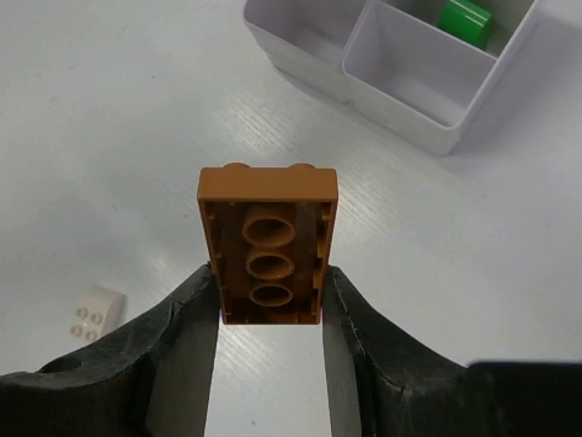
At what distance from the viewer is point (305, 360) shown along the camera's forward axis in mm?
387

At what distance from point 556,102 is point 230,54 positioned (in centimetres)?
28.3

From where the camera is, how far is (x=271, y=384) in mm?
391

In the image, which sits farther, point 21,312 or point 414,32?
point 21,312

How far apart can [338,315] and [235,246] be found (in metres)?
0.04

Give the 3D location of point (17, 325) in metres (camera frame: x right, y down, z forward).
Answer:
(-0.264, 0.103, 0.462)

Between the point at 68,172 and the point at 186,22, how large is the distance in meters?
0.19

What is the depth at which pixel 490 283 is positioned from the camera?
1.190 ft

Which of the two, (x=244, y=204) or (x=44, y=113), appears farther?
(x=44, y=113)

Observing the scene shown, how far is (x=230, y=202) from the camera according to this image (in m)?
0.11

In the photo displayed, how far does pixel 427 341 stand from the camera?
1.202 feet

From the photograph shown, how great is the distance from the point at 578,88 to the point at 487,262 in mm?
153

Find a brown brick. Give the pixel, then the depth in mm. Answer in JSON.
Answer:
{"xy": [267, 232], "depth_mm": 124}

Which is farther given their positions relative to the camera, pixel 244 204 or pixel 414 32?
pixel 414 32

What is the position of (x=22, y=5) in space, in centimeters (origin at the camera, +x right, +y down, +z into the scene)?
(-30.1, -23.9, 53.5)

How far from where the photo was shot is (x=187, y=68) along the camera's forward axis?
0.46 m

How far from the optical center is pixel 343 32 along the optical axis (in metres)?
0.40

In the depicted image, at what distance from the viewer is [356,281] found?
0.39m
